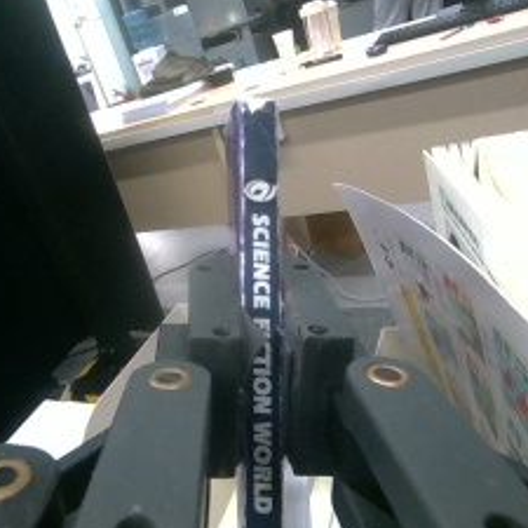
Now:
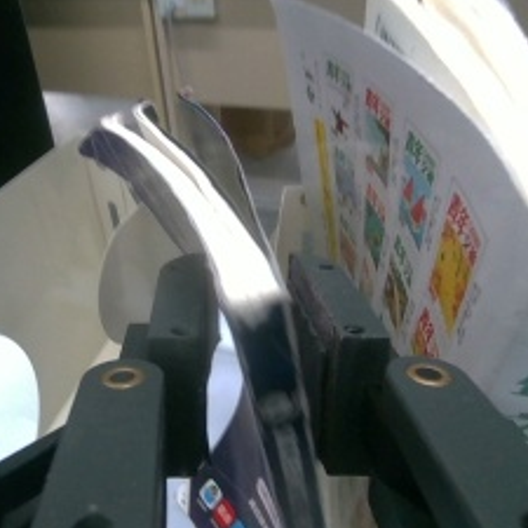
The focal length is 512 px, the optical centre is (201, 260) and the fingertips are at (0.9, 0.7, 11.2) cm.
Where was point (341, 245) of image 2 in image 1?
[453, 395]
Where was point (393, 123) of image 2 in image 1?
[476, 312]
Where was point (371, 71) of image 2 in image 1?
[444, 262]
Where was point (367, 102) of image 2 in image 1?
[446, 285]
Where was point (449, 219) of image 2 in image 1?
out of view
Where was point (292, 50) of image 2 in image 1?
[363, 225]
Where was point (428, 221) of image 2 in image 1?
out of view
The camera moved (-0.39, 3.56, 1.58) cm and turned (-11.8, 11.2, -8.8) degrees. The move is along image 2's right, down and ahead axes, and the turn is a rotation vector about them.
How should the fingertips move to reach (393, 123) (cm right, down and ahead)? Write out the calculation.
Same point in image 1: (476, 312)
Lens distortion: small
Corrected for the turn = (476, 312) rotated by (11.8, -11.2, 8.8) degrees = (354, 237)
Disparity in y = 237 - 123 = 114 px
Pixels from centre = 237 - 260 = -23 px
Depth = (focal length · move down - pixels from centre · move ahead) / disparity = (512 · 3.56 - (-23) · 1.58) / 114 = (1822.72 - (-36.34)) / 114 = 1859.06 / 114 = 16.3 cm
Right of the camera = (x - centre x) · depth / focal length = (393 - 201) · 16.3 / 512 = 6.1 cm
Down from the camera = (y - centre y) · depth / focal length = (123 - 260) · 16.3 / 512 = -4.4 cm
From the fingertips = (right, down, depth) - fingertips = (6.1, -4.4, 16.3) - (0.9, 0.7, 11.2) = (5.2, -5.1, 5.1) cm
Would the fingertips close on that exact spot? no
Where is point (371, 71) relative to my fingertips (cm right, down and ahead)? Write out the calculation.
Same point in image 1: (444, 262)
Lens distortion: small
Corrected for the turn = (444, 262) rotated by (11.8, -11.2, 8.8) degrees = (338, 187)
Disparity in y = 187 - 71 = 116 px
Pixels from centre = 187 - 260 = -73 px
Depth = (focal length · move down - pixels from centre · move ahead) / disparity = (512 · 3.56 - (-73) · 1.58) / 116 = (1822.72 - (-115.34)) / 116 = 1938.06 / 116 = 16.7 cm
Right of the camera = (x - centre x) · depth / focal length = (371 - 201) · 16.7 / 512 = 5.5 cm
Down from the camera = (y - centre y) · depth / focal length = (71 - 260) · 16.7 / 512 = -6.2 cm
From the fingertips = (right, down, depth) - fingertips = (5.5, -6.2, 16.7) - (0.9, 0.7, 11.2) = (4.6, -6.9, 5.5) cm
Would the fingertips close on that exact spot? no
